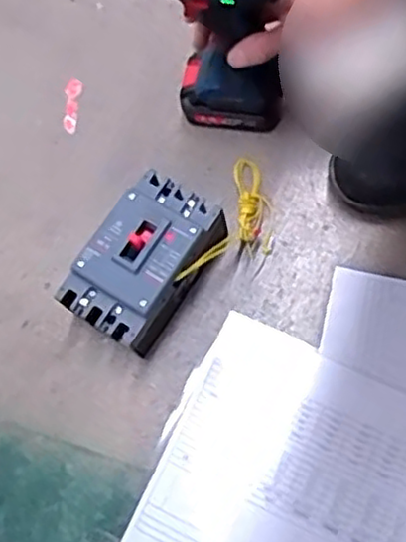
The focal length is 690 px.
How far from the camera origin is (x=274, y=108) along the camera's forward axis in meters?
0.624

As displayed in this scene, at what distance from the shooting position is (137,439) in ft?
1.862

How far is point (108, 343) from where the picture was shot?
595 millimetres

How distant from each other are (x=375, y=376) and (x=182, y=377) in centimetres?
15.6

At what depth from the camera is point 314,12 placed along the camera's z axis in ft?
2.040

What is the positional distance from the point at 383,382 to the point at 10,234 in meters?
0.348

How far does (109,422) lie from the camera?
57.4 centimetres

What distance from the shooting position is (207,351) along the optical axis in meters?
0.581

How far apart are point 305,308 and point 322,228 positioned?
72mm

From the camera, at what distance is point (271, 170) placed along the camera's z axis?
621 mm

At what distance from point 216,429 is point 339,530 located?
118mm

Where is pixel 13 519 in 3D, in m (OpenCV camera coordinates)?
(-0.143, 0.188, 0.566)

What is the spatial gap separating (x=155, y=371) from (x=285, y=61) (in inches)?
12.04

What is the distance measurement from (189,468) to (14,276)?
22.2 cm

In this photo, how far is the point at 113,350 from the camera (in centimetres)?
59.2

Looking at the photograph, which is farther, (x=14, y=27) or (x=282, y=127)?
(x=14, y=27)

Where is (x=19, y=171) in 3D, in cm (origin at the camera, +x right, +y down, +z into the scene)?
(-17.1, -9.4, 65.5)

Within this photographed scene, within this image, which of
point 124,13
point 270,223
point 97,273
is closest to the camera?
point 97,273

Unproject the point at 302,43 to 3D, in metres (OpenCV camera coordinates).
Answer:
(0.093, -0.213, 0.626)

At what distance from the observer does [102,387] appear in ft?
1.912

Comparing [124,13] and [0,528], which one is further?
[124,13]

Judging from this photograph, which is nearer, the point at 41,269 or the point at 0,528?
the point at 0,528

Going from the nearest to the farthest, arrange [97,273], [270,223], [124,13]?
[97,273], [270,223], [124,13]
